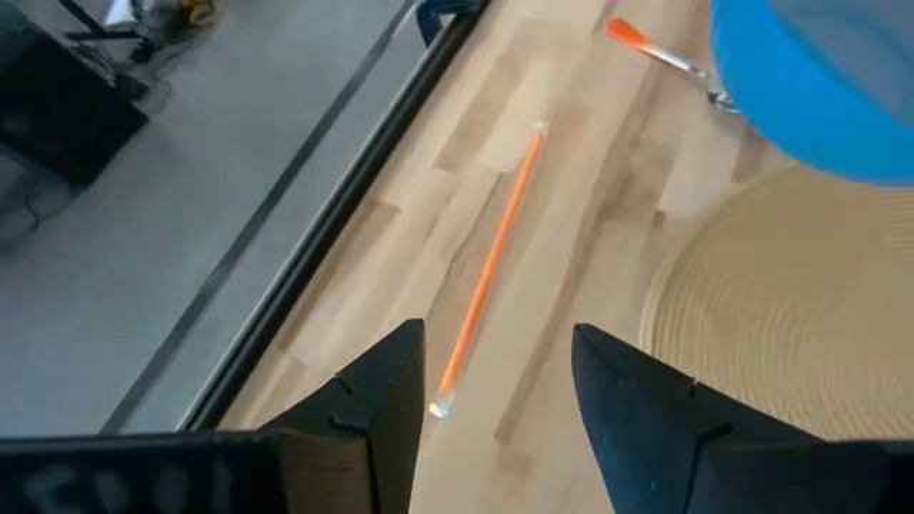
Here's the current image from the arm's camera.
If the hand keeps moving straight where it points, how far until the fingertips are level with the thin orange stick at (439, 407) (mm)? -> approx. 201 millimetres
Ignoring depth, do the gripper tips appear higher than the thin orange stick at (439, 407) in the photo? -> yes
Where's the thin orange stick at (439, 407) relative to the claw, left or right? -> left
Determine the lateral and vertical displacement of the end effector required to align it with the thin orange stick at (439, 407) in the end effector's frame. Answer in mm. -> left: 28 millimetres, down: 173 millimetres
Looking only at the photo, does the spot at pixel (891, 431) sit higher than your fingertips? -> no
